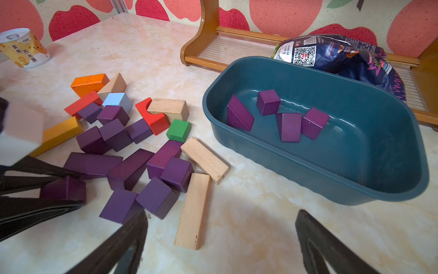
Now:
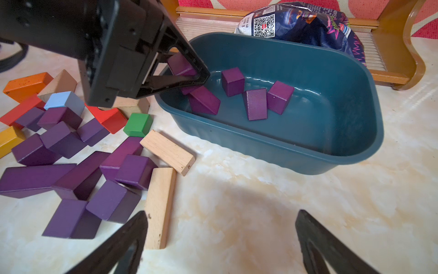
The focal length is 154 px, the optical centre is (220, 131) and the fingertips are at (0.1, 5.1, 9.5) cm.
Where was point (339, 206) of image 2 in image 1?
[373, 243]
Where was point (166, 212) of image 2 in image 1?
[202, 216]
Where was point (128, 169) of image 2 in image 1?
[172, 170]
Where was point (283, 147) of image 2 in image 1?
[318, 171]
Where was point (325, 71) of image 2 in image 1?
[363, 104]
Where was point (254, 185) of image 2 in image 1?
[285, 206]
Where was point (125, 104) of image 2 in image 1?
[170, 110]
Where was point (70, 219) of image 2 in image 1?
[123, 207]
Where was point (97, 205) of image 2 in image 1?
[145, 199]
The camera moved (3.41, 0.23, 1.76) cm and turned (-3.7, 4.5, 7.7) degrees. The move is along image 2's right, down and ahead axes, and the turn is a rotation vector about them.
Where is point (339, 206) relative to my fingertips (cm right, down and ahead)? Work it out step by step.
Same point in image 1: (373, 243)
Lens distortion: small
With the camera's turn undone = (373, 243) rotated by (3.7, -4.5, -7.7) degrees = (357, 203)
Parallax in x = 357 - 339 = 18 px
Pixels from centre = 357 - 220 = 137 px
Depth = (focal length × move right - pixels from centre × move ahead) / parallax = (154 × 3.41 - 137 × 1.76) / 18 = (525.14 - 241.12) / 18 = 284.02 / 18 = 15.8 cm
Right of the camera ≈ 12.3 cm
Down from the camera ≈ 7.2 cm
Offset = (right, down, depth) - fingertips = (12.3, 7.2, 15.8) - (0.1, 5.1, 9.5) = (12.2, 2.1, 6.3) cm
Between the fingers? no
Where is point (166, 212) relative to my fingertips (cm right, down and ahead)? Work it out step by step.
Same point in image 1: (202, 216)
Lens distortion: small
With the camera's turn undone = (202, 216) rotated by (3.7, -4.5, -7.7) degrees = (201, 207)
Parallax in x = 201 - 166 = 35 px
Pixels from centre = 201 - 220 = -19 px
Depth = (focal length × move right - pixels from centre × move ahead) / parallax = (154 × 3.41 - (-19) × 1.76) / 35 = (525.14 - (-33.44)) / 35 = 558.58 / 35 = 16.0 cm
Right of the camera ≈ -5.6 cm
Down from the camera ≈ 7.8 cm
Offset = (right, down, depth) - fingertips = (-5.6, 7.8, 16.0) - (0.1, 5.1, 9.5) = (-5.7, 2.7, 6.5) cm
Between the fingers? no
